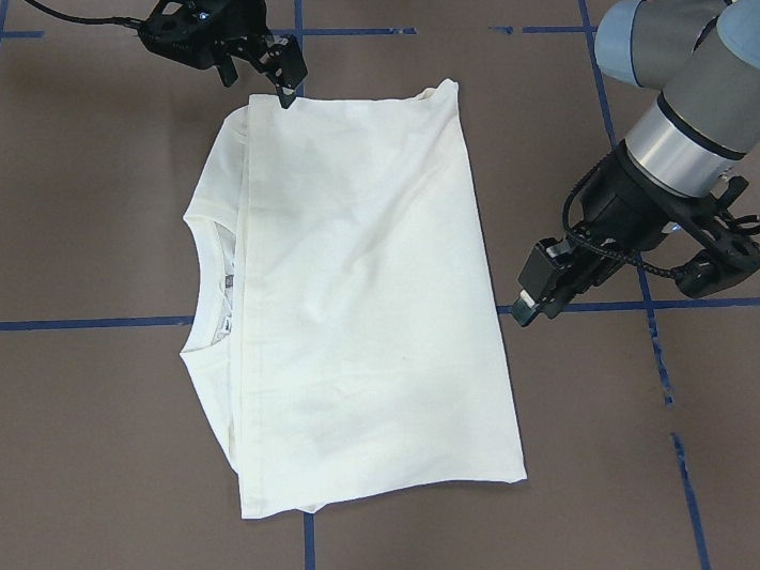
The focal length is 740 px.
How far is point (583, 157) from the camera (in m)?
0.938
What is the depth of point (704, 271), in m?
0.507
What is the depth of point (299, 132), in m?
0.919
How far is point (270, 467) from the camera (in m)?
0.753
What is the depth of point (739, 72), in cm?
48.8
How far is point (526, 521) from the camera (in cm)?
75.4
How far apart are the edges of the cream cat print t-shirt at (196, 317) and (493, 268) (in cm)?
34.1
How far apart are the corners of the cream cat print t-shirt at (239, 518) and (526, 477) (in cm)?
29.6
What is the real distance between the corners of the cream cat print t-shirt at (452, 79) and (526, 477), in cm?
47.3
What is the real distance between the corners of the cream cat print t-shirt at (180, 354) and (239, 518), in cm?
18.2
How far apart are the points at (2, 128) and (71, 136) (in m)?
0.085
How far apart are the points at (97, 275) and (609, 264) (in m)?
0.556
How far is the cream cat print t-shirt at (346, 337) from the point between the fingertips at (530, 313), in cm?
22.3
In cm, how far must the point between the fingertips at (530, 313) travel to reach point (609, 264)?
9.1
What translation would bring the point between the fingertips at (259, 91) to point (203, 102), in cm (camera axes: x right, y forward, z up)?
-7.9, 5.7, -0.4
